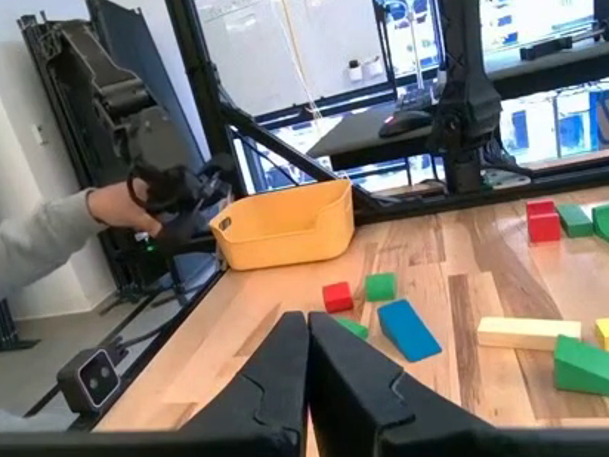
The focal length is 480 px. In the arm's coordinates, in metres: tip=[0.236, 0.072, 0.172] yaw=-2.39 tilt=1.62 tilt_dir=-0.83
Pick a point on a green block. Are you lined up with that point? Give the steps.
Green block: at (592, 371)
Going straight down, the gripper lands: below the picture
Offset right in the picture ≈ 0.166 m
Offset up in the picture ≈ 0.178 m
Picture right, in the arm's axes = (cos(yaw), sin(yaw)) = (cos(-2.39), sin(-2.39)) = (-0.731, -0.683)
Picture up, in the arm's axes = (-sin(yaw), cos(yaw)) = (0.683, -0.731)
Move = offset right * picture right + offset up * picture up = 0.166 * (-0.731, -0.683) + 0.178 * (0.683, -0.731) = (0.000, -0.243) m
Goal = tip + move = (0.236, 0.072) + (0.000, -0.243) = (0.236, -0.171) m
Length of the move = sqrt(0.000^2 + (-0.243)^2) = 0.243 m
Lined up (within 0.02 m)? 0.243 >= 0.02, so no
